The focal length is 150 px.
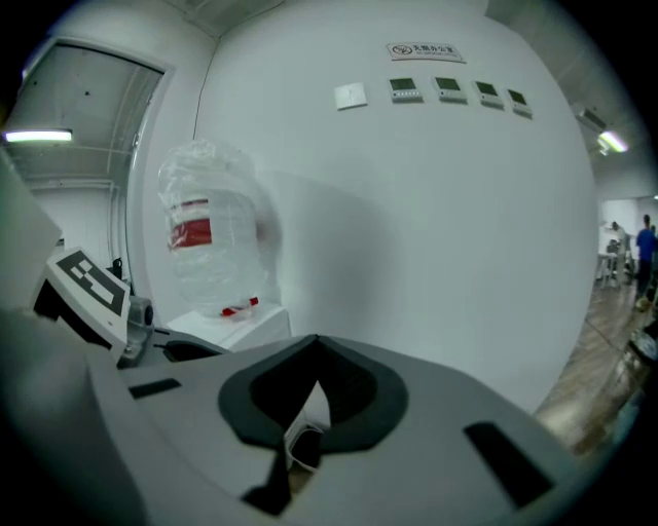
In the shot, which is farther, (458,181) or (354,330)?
(354,330)

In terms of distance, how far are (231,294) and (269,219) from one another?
0.235m

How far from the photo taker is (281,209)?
41.7cm

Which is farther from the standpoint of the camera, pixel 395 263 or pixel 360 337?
pixel 360 337

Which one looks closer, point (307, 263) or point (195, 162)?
point (195, 162)

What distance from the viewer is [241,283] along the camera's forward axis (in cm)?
34.3

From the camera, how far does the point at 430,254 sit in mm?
307

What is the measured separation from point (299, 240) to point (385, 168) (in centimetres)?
27.8

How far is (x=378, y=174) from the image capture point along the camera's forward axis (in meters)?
0.317

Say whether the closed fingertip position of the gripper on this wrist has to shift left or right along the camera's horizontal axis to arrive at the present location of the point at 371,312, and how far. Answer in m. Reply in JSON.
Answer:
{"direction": "right", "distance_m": 0.125}

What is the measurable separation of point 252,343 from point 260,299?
0.601ft

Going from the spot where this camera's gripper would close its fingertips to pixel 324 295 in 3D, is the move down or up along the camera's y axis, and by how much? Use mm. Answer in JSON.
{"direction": "down", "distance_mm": 38}

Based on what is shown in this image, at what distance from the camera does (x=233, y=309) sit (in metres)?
0.340

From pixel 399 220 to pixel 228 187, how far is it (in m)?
0.386

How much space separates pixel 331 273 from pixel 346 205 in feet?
0.568

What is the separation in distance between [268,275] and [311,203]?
254 millimetres

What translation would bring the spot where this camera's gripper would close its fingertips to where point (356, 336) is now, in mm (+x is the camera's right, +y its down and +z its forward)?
(93, 153, 294)

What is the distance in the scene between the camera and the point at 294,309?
459mm

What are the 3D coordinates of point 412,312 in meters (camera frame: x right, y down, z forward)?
(0.214, 0.124, 0.340)

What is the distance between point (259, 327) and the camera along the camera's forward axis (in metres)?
0.364

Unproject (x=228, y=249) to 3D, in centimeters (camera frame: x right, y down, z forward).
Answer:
(-21.7, -2.9, 31.5)

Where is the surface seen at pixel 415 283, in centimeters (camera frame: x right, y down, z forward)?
(21.0, 4.9, 32.8)

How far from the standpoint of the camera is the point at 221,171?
263mm

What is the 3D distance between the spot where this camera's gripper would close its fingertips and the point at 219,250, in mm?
308

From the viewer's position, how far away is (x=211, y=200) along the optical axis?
0.901ft
